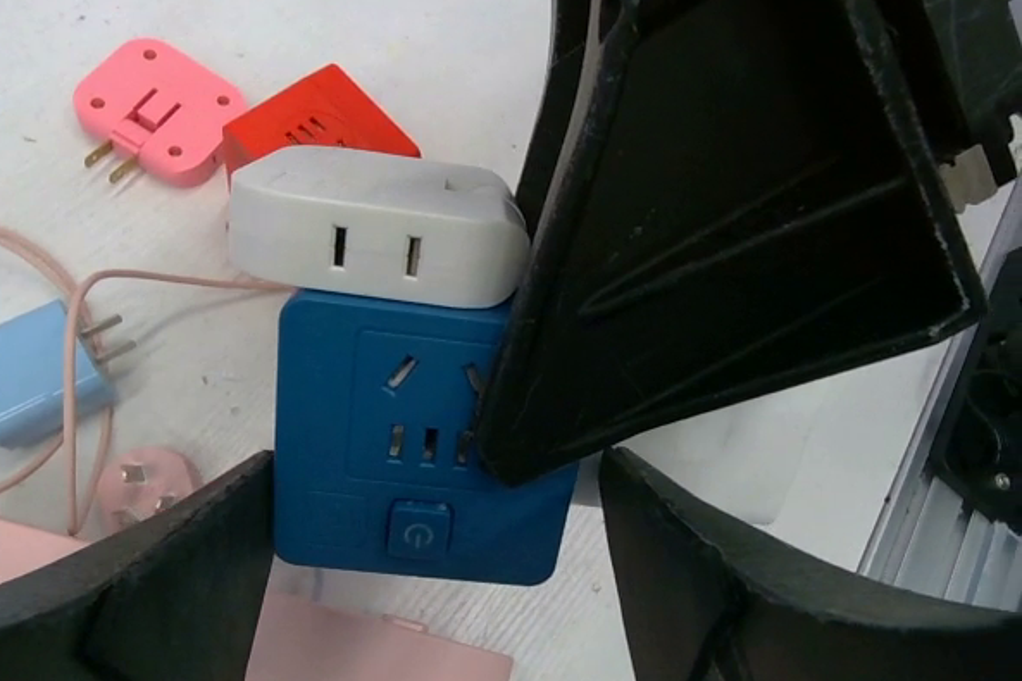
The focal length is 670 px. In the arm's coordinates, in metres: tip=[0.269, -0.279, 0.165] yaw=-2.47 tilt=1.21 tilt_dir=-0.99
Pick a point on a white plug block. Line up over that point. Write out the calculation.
White plug block: at (369, 230)
Going straight down, the gripper lands at: (444, 459)
Offset right in the image ≈ -0.022 m
Offset up in the image ≈ 0.029 m
Image right, in the arm's axes = (cos(yaw), sin(yaw)) = (cos(-2.47), sin(-2.47)) = (-0.783, -0.622)
Image up, in the arm's axes = (-sin(yaw), cos(yaw)) = (0.622, -0.783)
Move = offset right × image right + offset up × image up = -0.022 × (-0.783, -0.622) + 0.029 × (0.622, -0.783) = (0.035, -0.009) m
New position = tip + move = (0.269, -0.279) + (0.035, -0.009) = (0.304, -0.288) m
Distance to move = √(0.035² + (-0.009)²) = 0.036 m
Lined up before the move (within 0.02 m)? 0.036 ≥ 0.02, so no
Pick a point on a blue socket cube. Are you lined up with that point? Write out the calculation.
Blue socket cube: at (411, 445)
Going straight down, the gripper lands at: (444, 459)
Offset right in the image ≈ -0.010 m
Offset up in the image ≈ -0.002 m
Image right, in the arm's axes = (cos(yaw), sin(yaw)) = (cos(-2.47), sin(-2.47)) = (-0.783, -0.622)
Image up, in the arm's axes = (-sin(yaw), cos(yaw)) = (0.622, -0.783)
Move = offset right × image right + offset up × image up = -0.010 × (-0.783, -0.622) + (-0.002) × (0.622, -0.783) = (0.007, 0.008) m
New position = tip + move = (0.269, -0.279) + (0.007, 0.008) = (0.276, -0.271) m
Distance to move = √(0.007² + 0.008²) = 0.011 m
Lined up (within 0.02 m)? 0.011 < 0.02, so yes
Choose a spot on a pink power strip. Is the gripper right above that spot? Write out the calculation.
Pink power strip: at (376, 661)
Going straight down, the gripper lands at: (444, 459)
Offset right in the image ≈ -0.002 m
Offset up in the image ≈ -0.048 m
Image right, in the arm's axes = (cos(yaw), sin(yaw)) = (cos(-2.47), sin(-2.47)) = (-0.783, -0.622)
Image up, in the arm's axes = (-sin(yaw), cos(yaw)) = (0.622, -0.783)
Move = offset right × image right + offset up × image up = -0.002 × (-0.783, -0.622) + (-0.048) × (0.622, -0.783) = (-0.028, 0.039) m
New position = tip + move = (0.269, -0.279) + (-0.028, 0.039) = (0.241, -0.240) m
Distance to move = √((-0.028)² + 0.039²) = 0.048 m
Lined up (within 0.02 m)? 0.048 ≥ 0.02, so no
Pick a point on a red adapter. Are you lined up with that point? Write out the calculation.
Red adapter: at (323, 114)
Going straight down, the gripper lands at: (444, 459)
Offset right in the image ≈ -0.035 m
Offset up in the image ≈ 0.159 m
Image right, in the arm's axes = (cos(yaw), sin(yaw)) = (cos(-2.47), sin(-2.47)) = (-0.783, -0.622)
Image up, in the arm's axes = (-sin(yaw), cos(yaw)) = (0.622, -0.783)
Move = offset right × image right + offset up × image up = -0.035 × (-0.783, -0.622) + 0.159 × (0.622, -0.783) = (0.126, -0.103) m
New position = tip + move = (0.269, -0.279) + (0.126, -0.103) = (0.395, -0.382) m
Distance to move = √(0.126² + (-0.103)²) = 0.163 m
Lined up (within 0.02 m)? 0.163 ≥ 0.02, so no
